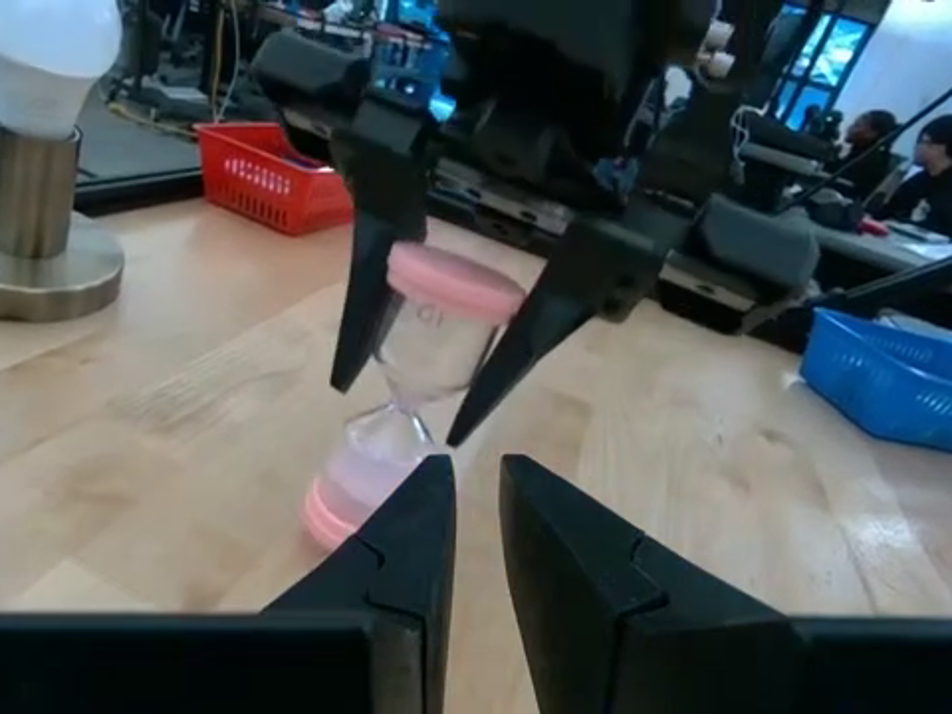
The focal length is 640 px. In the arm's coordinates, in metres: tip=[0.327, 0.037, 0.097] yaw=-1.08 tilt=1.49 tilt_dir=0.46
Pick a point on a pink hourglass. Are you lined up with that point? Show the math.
Pink hourglass: pixel (413, 377)
Going straight down, the gripper lands: below the picture
Error right in the picture ≈ -0.003 m
Error up in the picture ≈ 0.090 m
Picture right, in the arm's axes = (cos(yaw), sin(yaw)) = (cos(-1.08), sin(-1.08)) = (0.471, -0.882)
Picture up, in the arm's axes = (-sin(yaw), cos(yaw)) = (0.882, 0.471)
Move = error right × picture right + error up × picture up = -0.003 × (0.471, -0.882) + 0.090 × (0.882, 0.471) = (0.078, 0.045) m
New position = tip + move = (0.327, 0.037) + (0.078, 0.045) = (0.405, 0.082) m
Length of the move = √(0.078² + 0.045²) = 0.090 m
Lined up (within 0.02 m)? 0.090 ≥ 0.02, so no
